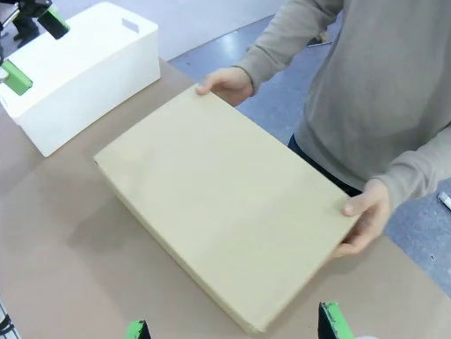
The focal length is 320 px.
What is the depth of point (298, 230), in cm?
40.5
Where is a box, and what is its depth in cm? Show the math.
Location: (220, 202)
Edge pixels: (169, 254), (279, 140)
Apparent size = sqrt((279 - 169)^2 + (254 - 140)^2) = 158 px
True size: about 22.7 cm
Depth = focal length * true size / apparent size = 320 * 22.7 / 158 = 46.0 cm
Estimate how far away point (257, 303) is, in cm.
36.4
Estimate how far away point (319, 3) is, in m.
0.510
